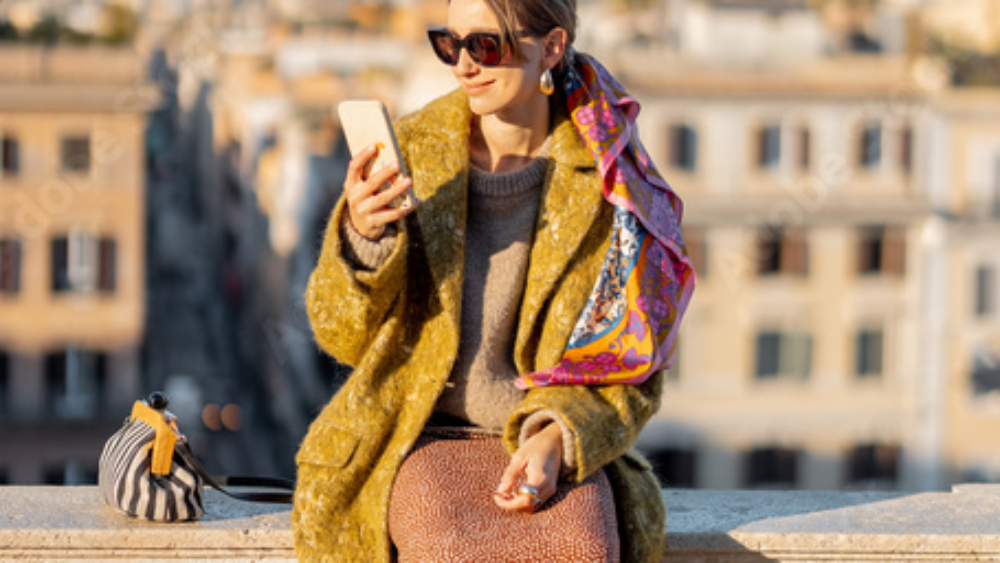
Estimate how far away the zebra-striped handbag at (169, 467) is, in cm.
309.2
